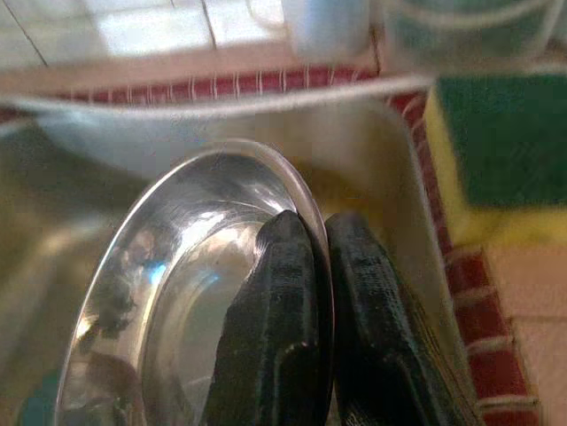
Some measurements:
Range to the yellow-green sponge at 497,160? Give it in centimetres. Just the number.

15.4

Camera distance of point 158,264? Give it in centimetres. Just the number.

18.7

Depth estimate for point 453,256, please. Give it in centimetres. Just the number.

15.3

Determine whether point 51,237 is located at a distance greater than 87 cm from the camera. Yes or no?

No

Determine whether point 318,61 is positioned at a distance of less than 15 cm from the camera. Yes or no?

No

